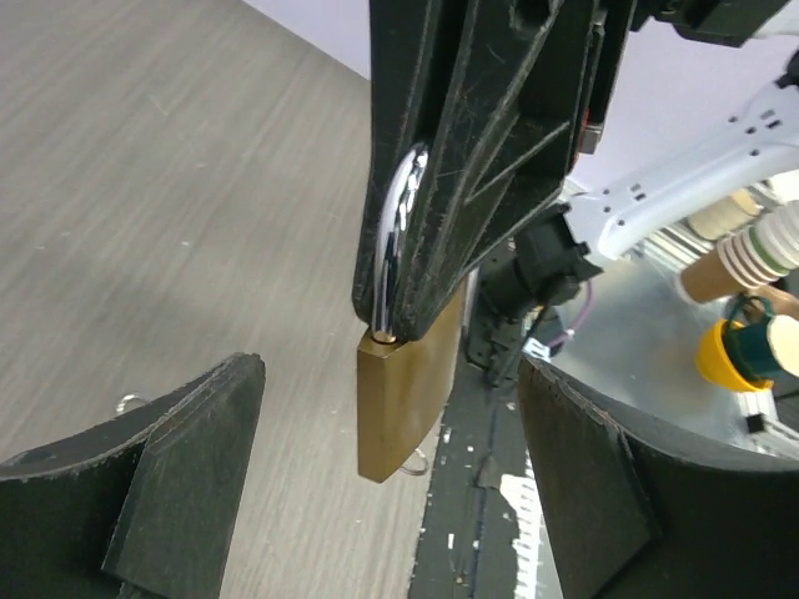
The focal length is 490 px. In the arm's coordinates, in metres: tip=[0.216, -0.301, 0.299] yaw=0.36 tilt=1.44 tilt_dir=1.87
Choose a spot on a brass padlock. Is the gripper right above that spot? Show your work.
Brass padlock: pixel (407, 389)
Where the gripper would land: (389, 362)
Gap right in the image ≈ 0.004 m
Gap up in the image ≈ -0.010 m
Image right, in the arm's axes = (cos(yaw), sin(yaw)) = (cos(0.36), sin(0.36)) = (0.936, 0.352)
Image up, in the arm's axes = (-sin(yaw), cos(yaw)) = (-0.352, 0.936)
Move = gap right * image right + gap up * image up = 0.004 * (0.936, 0.352) + (-0.010) * (-0.352, 0.936) = (0.007, -0.008) m
Goal = tip + move = (0.216, -0.301) + (0.007, -0.008) = (0.223, -0.309) m
Distance to move = sqrt(0.007^2 + (-0.008)^2) = 0.011 m
Lined up (within 0.02 m)? 0.011 < 0.02, so yes
